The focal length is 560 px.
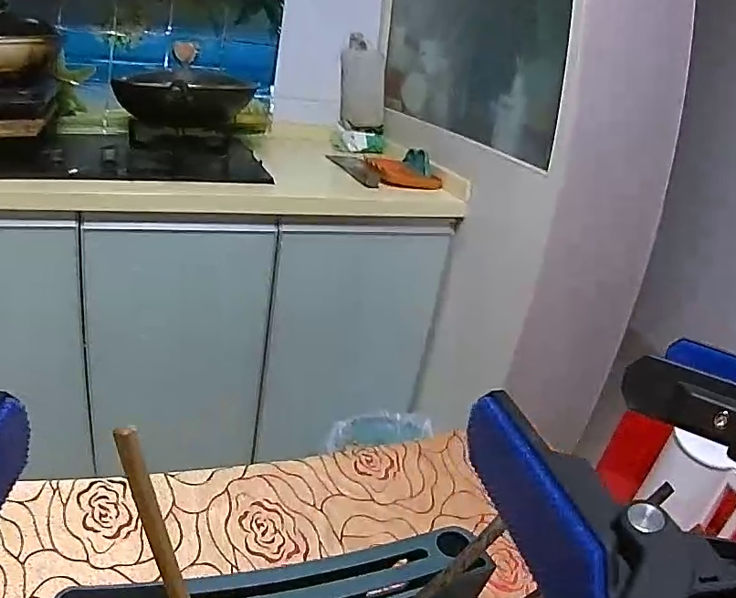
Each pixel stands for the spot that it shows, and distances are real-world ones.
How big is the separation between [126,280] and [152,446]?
1.359ft

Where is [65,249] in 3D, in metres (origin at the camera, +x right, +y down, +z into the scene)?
(-0.528, -0.081, 0.884)

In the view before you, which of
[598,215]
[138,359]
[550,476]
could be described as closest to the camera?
[550,476]

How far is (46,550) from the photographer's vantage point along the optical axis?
0.37m

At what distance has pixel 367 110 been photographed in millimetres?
1445

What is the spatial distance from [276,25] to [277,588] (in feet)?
4.65

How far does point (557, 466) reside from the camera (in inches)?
3.65

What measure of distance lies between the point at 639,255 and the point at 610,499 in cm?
108.4

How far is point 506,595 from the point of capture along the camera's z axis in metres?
0.43

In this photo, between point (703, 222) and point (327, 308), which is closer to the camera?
point (327, 308)

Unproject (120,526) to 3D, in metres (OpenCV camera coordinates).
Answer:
(-0.196, 0.196, 0.412)

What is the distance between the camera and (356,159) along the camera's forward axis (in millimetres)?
1302

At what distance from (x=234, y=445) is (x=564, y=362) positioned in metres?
0.73

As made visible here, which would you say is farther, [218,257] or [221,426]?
[221,426]

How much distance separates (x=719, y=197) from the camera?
185.4 centimetres

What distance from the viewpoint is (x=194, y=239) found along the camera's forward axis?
0.97 meters

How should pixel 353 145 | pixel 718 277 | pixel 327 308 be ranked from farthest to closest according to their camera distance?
pixel 718 277, pixel 353 145, pixel 327 308

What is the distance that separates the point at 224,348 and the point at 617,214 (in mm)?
801

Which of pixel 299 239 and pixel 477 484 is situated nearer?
pixel 477 484

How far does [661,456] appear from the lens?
760mm

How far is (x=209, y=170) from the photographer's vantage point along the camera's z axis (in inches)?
41.64

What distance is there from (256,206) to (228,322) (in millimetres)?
240

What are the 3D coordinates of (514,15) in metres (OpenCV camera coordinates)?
(0.301, -0.517, 0.948)
